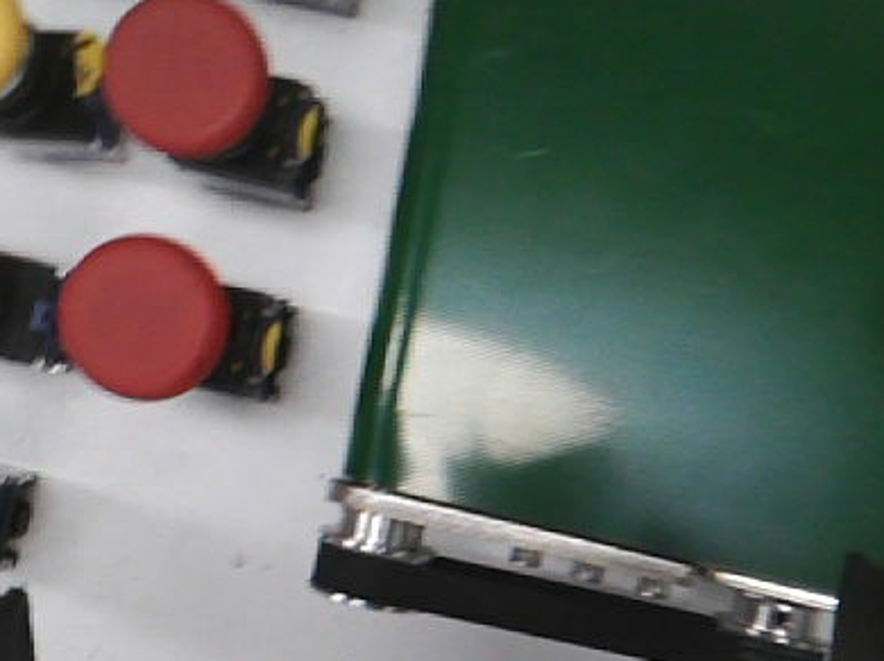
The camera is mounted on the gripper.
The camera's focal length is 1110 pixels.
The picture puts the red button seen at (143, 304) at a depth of 24.5 centimetres.
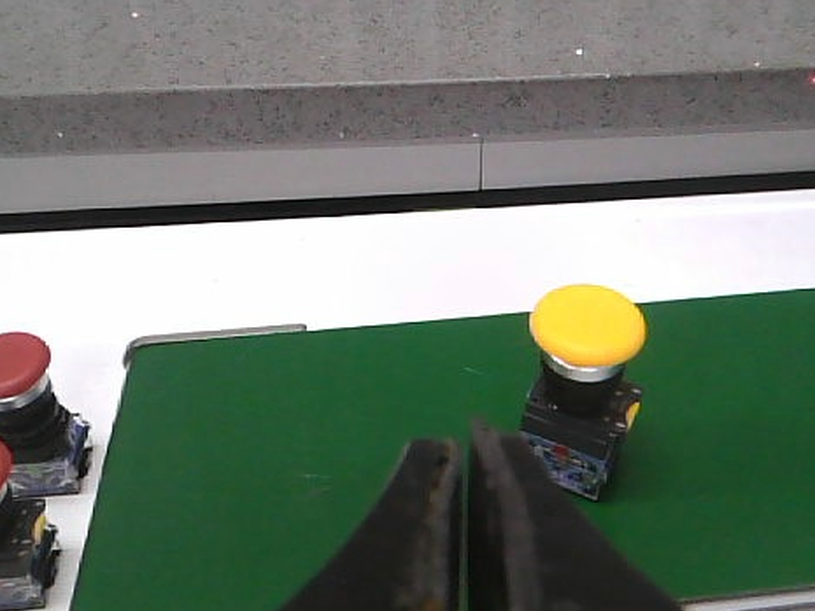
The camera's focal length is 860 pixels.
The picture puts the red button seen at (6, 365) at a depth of 36.4 centimetres.
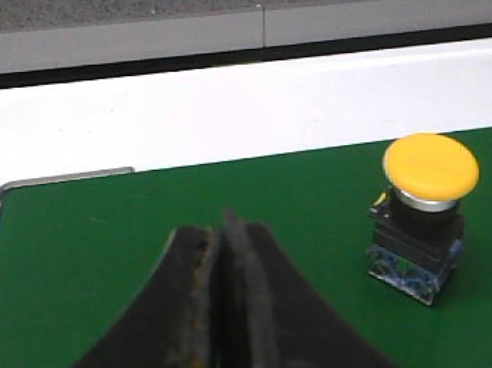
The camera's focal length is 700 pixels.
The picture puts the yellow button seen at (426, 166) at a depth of 30.5 centimetres.
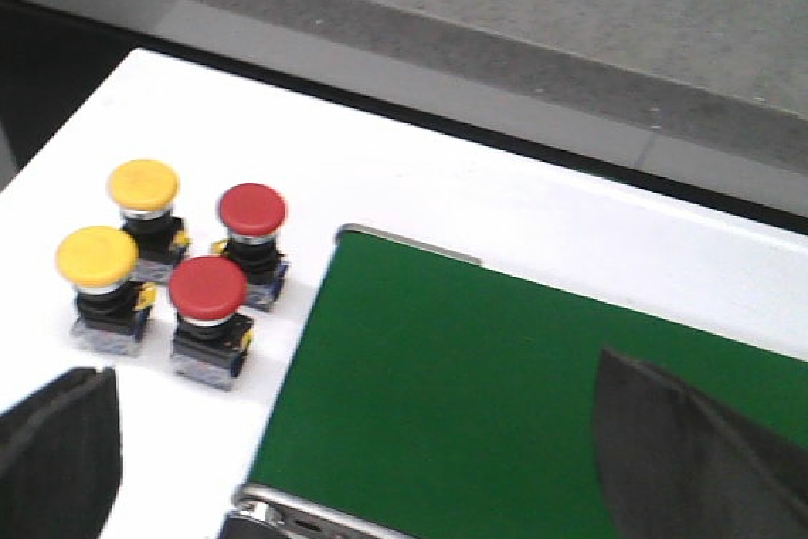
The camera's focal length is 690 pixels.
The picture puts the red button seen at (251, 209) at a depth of 37.3 centimetres.
